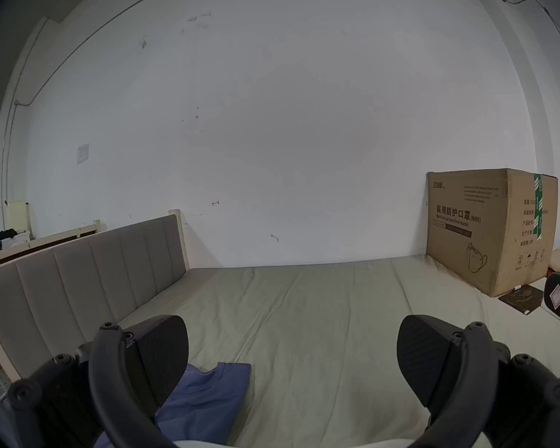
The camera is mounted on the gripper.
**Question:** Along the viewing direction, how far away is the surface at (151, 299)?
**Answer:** The depth of the surface at (151, 299) is 82.9 centimetres.

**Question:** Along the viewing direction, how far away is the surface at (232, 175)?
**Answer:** The depth of the surface at (232, 175) is 113.3 centimetres.

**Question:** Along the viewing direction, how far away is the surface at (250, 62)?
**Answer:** The depth of the surface at (250, 62) is 99.7 centimetres.

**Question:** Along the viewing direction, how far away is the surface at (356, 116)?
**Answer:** The depth of the surface at (356, 116) is 99.2 centimetres.

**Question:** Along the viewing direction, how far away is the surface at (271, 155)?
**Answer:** The depth of the surface at (271, 155) is 109.0 centimetres.

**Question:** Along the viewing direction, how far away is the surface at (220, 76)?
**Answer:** The depth of the surface at (220, 76) is 103.2 centimetres.

